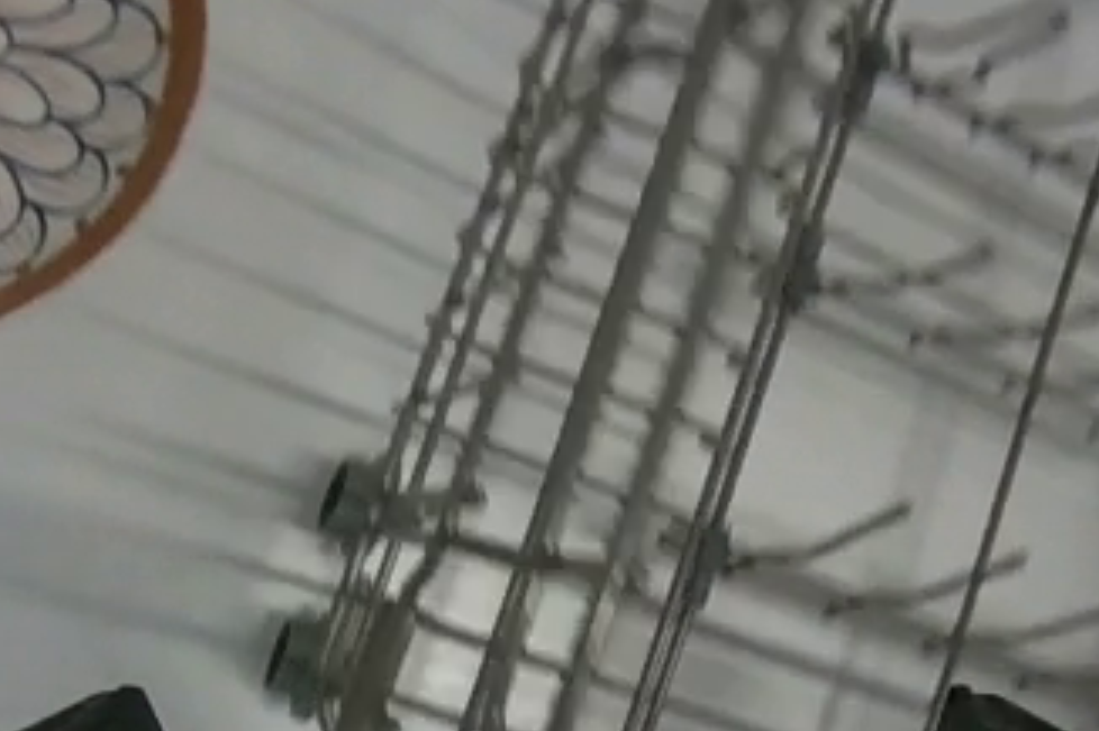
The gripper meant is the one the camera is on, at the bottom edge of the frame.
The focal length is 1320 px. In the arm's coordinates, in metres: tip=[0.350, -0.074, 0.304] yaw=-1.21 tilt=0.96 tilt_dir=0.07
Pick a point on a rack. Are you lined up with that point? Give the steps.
Rack: at (918, 277)
Going straight down, the gripper lands at: (227, 644)
Offset right in the picture ≈ 0.246 m
Offset up in the picture ≈ 0.132 m
Picture right, in the arm's axes = (cos(yaw), sin(yaw)) = (cos(-1.21), sin(-1.21)) = (0.353, -0.936)
Picture up, in the arm's axes = (-sin(yaw), cos(yaw)) = (0.936, 0.353)
Move = offset right * picture right + offset up * picture up = 0.246 * (0.353, -0.936) + 0.132 * (0.936, 0.353) = (0.210, -0.184) m
Goal = tip + move = (0.350, -0.074) + (0.210, -0.184) = (0.560, -0.258) m
Distance to move = sqrt(0.210^2 + (-0.184)^2) = 0.279 m
Lined up (within 0.02 m)? 0.279 >= 0.02, so no
